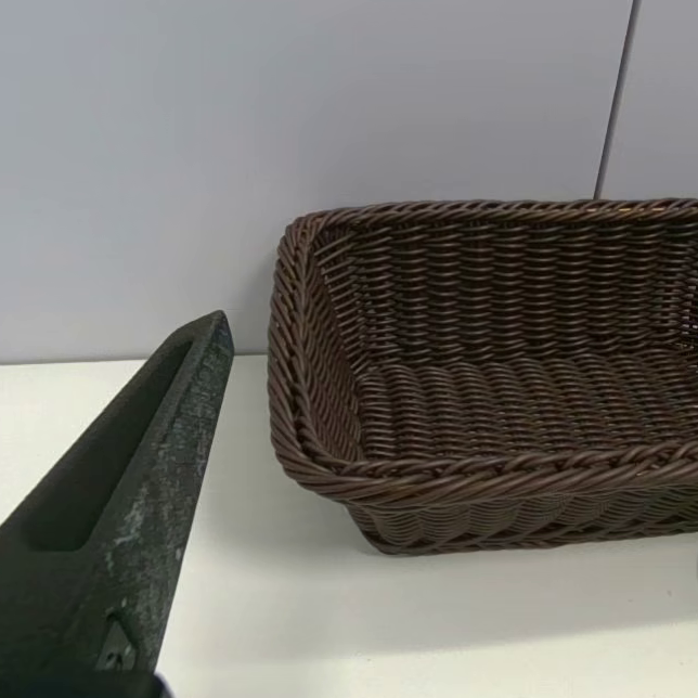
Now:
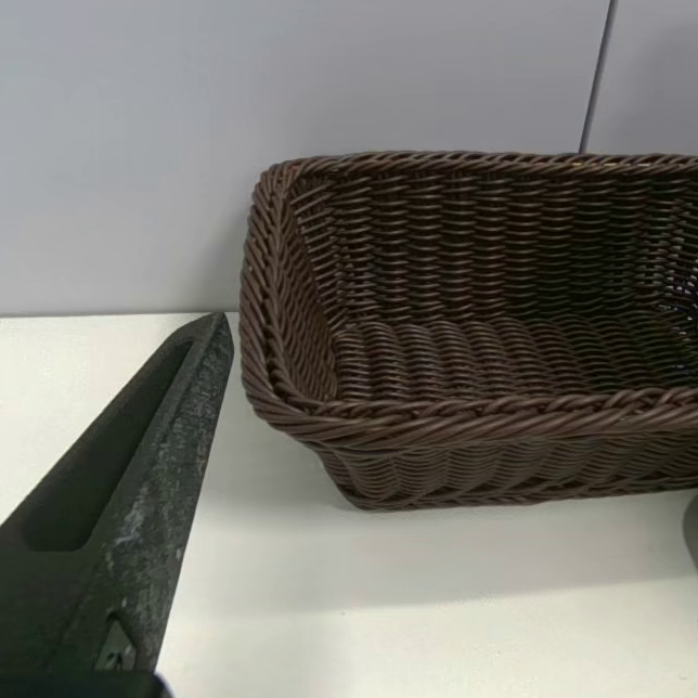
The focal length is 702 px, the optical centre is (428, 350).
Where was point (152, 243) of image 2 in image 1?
[180, 290]
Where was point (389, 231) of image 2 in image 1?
[409, 277]
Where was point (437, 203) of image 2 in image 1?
[456, 250]
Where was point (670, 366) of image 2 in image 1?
[687, 407]
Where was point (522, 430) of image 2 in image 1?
[543, 487]
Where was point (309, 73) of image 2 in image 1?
[331, 130]
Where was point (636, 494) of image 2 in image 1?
[654, 537]
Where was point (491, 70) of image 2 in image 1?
[507, 124]
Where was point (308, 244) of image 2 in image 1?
[331, 292]
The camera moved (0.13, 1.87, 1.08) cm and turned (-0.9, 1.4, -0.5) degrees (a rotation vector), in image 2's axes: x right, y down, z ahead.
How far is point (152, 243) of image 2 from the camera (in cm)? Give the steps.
Match in image 1: (180, 290)
Lens distortion: small
Without the rotation = (180, 290) rotated by (0.9, -1.4, 0.5) degrees = (161, 276)
Parallax in y = 276 − 243 = 33 px
Pixels from centre = 276 − 350 = -74 px
Depth = (focal length × move down − pixels from centre × move ahead) ÷ parallax = (702 × 1.87 − (-74) × 1.08) ÷ 33 = (1312.74 − (-79.92)) ÷ 33 = 1392.66 ÷ 33 = 42.2 cm
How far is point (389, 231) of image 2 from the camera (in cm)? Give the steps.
Match in image 1: (409, 277)
Lens distortion: small
Without the rotation = (409, 277) rotated by (0.9, -1.4, 0.5) degrees = (392, 266)
Parallax in y = 266 − 231 = 35 px
Pixels from centre = 266 − 350 = -84 px
Depth = (focal length × move down − pixels from centre × move ahead) ÷ parallax = (702 × 1.87 − (-84) × 1.08) ÷ 35 = (1312.74 − (-90.72)) ÷ 35 = 1403.46 ÷ 35 = 40.1 cm
